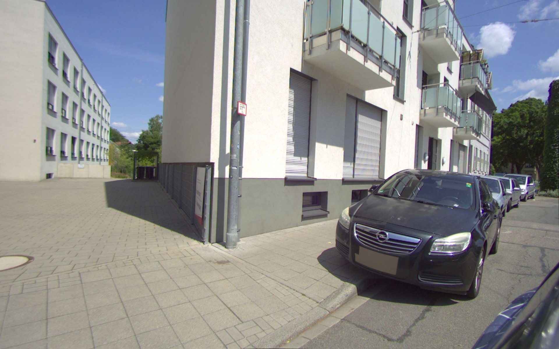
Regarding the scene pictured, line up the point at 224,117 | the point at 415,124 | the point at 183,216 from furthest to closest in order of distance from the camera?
the point at 415,124 > the point at 183,216 > the point at 224,117

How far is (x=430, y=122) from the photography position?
13859 mm

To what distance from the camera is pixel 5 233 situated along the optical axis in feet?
16.7

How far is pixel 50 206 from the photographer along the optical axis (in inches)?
332

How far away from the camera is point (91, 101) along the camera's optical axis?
3453cm

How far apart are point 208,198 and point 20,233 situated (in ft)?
11.4

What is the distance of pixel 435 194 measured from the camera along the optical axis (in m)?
6.07

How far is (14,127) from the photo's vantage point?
17494 mm

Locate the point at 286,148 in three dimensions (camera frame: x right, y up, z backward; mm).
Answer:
(242, 503, -6615)

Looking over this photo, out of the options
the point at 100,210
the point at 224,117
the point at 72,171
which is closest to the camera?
the point at 224,117

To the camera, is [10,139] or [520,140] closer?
[10,139]

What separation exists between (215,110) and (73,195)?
32.4ft

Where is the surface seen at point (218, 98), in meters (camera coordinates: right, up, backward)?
(-1.00, 1.21, -5.00)

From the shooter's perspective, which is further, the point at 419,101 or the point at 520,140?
the point at 520,140

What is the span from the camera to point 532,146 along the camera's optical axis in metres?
38.7

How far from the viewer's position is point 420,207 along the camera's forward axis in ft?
12.8

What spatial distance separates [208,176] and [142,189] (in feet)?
38.4

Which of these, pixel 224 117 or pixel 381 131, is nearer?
pixel 224 117

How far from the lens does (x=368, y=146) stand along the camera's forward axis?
9571mm

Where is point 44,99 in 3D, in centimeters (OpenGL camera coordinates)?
(-1487, 447, -1860)

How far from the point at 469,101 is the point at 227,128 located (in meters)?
21.3

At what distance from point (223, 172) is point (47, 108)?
20.3m

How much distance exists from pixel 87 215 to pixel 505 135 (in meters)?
52.3
